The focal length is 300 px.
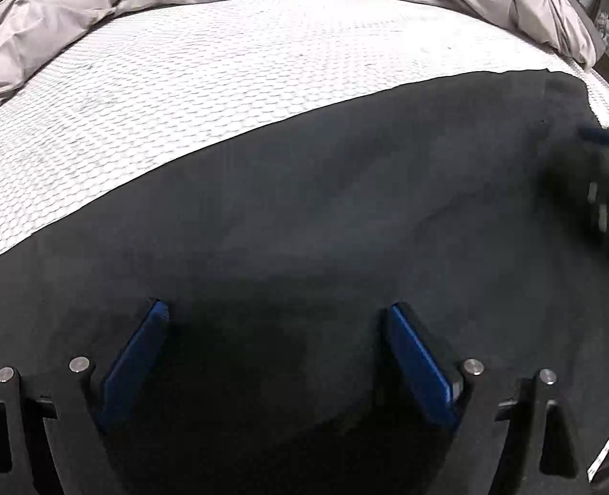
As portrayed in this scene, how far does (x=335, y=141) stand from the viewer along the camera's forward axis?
16.2 cm

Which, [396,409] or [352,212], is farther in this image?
[352,212]

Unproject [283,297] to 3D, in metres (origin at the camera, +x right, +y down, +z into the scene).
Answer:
(-0.008, 0.020, 0.121)

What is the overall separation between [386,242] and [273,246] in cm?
5.3

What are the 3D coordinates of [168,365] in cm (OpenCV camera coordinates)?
(-5.3, 4.8, 10.4)

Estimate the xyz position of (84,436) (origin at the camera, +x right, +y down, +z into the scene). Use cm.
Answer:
(-4.5, 4.1, 4.0)

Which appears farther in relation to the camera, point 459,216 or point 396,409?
point 459,216

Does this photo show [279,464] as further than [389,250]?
No

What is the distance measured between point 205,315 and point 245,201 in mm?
59

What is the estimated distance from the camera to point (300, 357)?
4.25 inches

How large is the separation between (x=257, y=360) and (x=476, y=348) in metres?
0.098

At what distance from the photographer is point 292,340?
0.368ft

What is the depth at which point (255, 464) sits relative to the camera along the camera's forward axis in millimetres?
84

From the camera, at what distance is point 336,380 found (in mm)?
103

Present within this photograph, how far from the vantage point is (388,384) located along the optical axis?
0.106 meters

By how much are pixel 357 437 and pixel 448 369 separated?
0.152 feet

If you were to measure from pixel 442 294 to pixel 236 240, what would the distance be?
0.099 meters

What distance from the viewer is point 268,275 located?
12.5 centimetres

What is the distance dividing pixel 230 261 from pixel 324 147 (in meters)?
0.082

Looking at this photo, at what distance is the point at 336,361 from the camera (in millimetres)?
107

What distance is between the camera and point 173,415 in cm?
9.4
